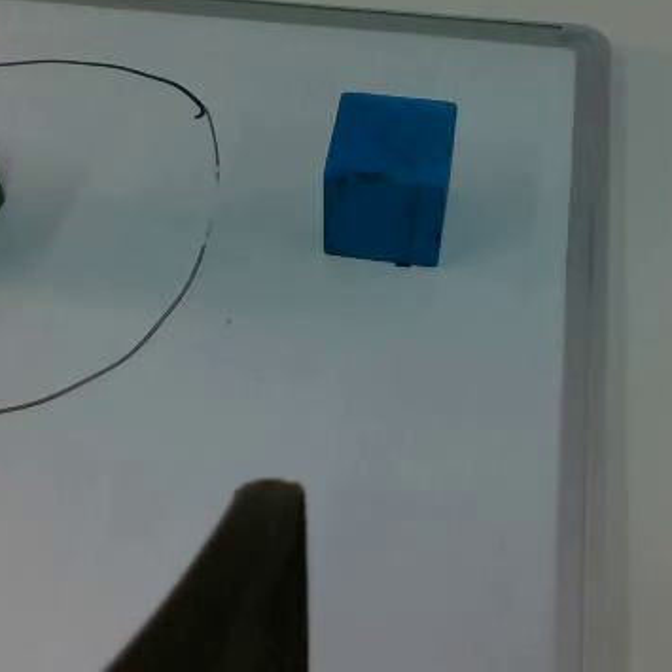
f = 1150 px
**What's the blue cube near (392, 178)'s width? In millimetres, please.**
49 millimetres

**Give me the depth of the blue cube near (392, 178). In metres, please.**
0.45 metres

